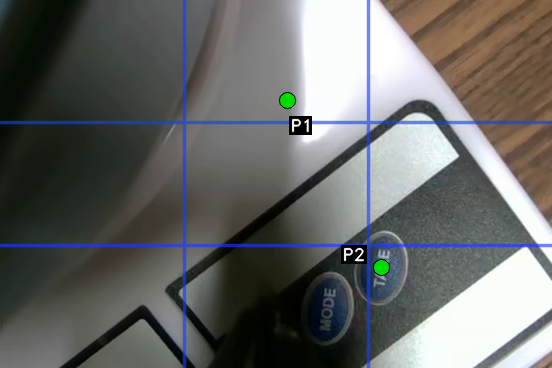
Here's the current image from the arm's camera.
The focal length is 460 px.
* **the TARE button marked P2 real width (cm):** 1
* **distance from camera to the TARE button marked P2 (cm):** 10
